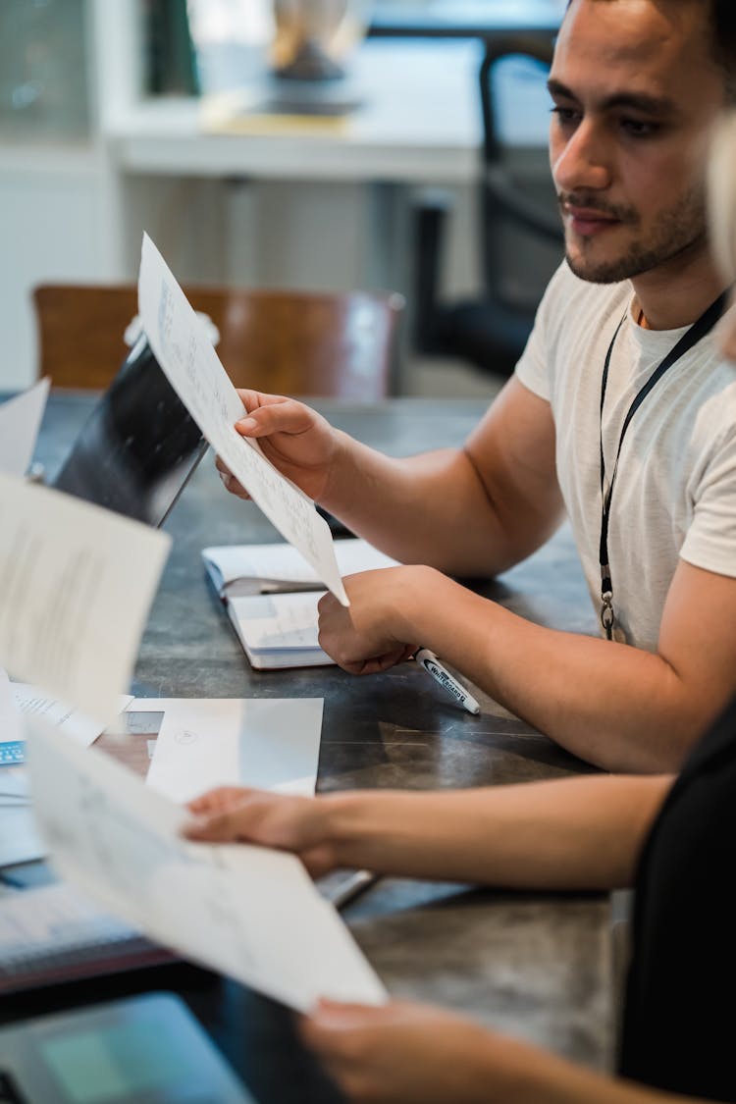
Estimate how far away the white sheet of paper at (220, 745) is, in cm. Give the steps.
Opposite edges: (153, 751), (320, 749)
Physical size ≈ 14.0 cm
Size in pixels = sqrt((320 - 153)^2 + (751 - 749)^2) = 167 px
Focal length ≈ 2850 px
Distance = focal length * physical size / size in pixels = 2850 * 14.0 / 167 = 238.9 cm
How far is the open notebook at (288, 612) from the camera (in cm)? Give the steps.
Opposite edges: (208, 575), (395, 564)
Physical size ≈ 17.7 cm
Size in pixels = sqrt((395 - 208)^2 + (575 - 564)^2) = 187 px
Distance = focal length * physical size / size in pixels = 2850 * 17.7 / 187 = 269.8 cm
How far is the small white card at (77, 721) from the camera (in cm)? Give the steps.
Opposite edges: (12, 688), (133, 701)
Physical size ≈ 10.3 cm
Size in pixels = sqrt((133 - 12)^2 + (701 - 688)^2) = 122 px
Distance = focal length * physical size / size in pixels = 2850 * 10.3 / 122 = 240.6 cm
